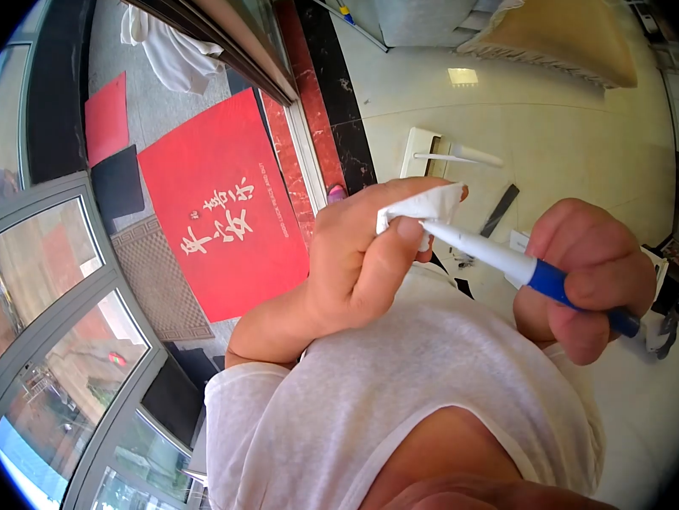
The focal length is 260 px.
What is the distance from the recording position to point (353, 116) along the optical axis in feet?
3.496

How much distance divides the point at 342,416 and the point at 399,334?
0.102 metres

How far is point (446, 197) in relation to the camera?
0.353 ft

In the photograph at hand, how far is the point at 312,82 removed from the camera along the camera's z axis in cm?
99.4

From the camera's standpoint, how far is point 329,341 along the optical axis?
0.251m

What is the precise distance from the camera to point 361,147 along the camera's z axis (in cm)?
112.5

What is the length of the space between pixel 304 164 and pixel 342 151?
0.184m

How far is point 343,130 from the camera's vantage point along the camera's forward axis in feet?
3.596

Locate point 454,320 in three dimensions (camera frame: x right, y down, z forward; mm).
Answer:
(120, 68, 246)

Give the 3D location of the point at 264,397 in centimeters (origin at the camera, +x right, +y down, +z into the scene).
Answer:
(-7.4, 13.9, 22.0)

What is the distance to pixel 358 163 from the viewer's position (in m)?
1.161

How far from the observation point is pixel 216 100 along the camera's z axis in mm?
1010

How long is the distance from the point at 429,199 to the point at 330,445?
0.611 feet

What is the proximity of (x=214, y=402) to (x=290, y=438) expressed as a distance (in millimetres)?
117

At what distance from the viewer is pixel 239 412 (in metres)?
0.205

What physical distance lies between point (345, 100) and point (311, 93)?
161mm

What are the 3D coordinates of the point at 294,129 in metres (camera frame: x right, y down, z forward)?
(-0.208, -0.572, 1.083)

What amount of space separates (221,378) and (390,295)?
0.763 ft
